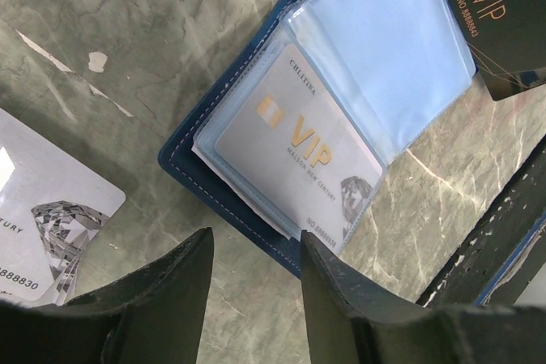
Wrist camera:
Seen from the wrist camera, if a straight sideways move brings the gripper against the white credit card at (22, 204), which side of the white credit card at (22, 204), right or left, gets touched?
[A] right
[B] left
A
Which of the gripper's sides, left or right, faces away from the white credit card at (22, 204) from the wrist camera's view?
[A] right
[B] left
A
